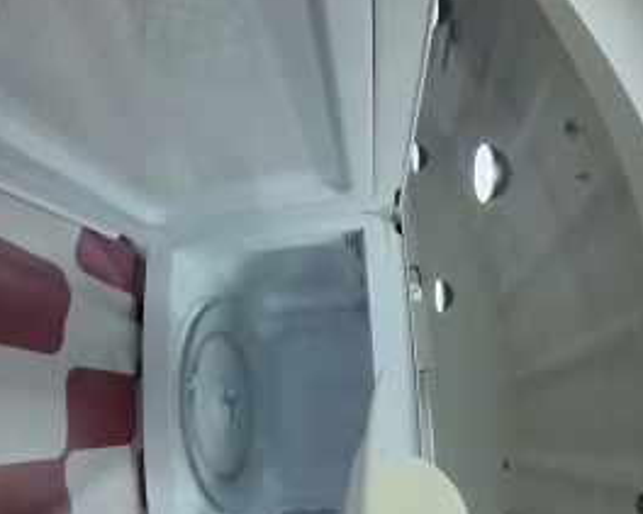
Which of these two is further from the camera: the surface at (483, 315), the surface at (181, 127)?
[A] the surface at (181, 127)
[B] the surface at (483, 315)
[B]
Which of these two is further from the camera: the surface at (444, 334), the surface at (551, 437)?
[A] the surface at (551, 437)
[B] the surface at (444, 334)
[B]
Which of these two is further from the camera: the surface at (493, 330), the surface at (288, 88)?
[A] the surface at (493, 330)
[B] the surface at (288, 88)
[A]
depth from camera for the surface at (161, 330)
[A] 0.07 meters
[B] 0.31 meters
[C] 0.15 meters
[B]
If you stretched a string from the surface at (483, 315) straight to the surface at (493, 330), how long would it be?
[A] 0.88 meters
[B] 0.14 meters
[C] 0.47 meters
[D] 0.25 meters
[D]
dist the surface at (444, 334) to the surface at (288, 88)?
[A] 10.24 meters
[B] 5.50 meters
[B]
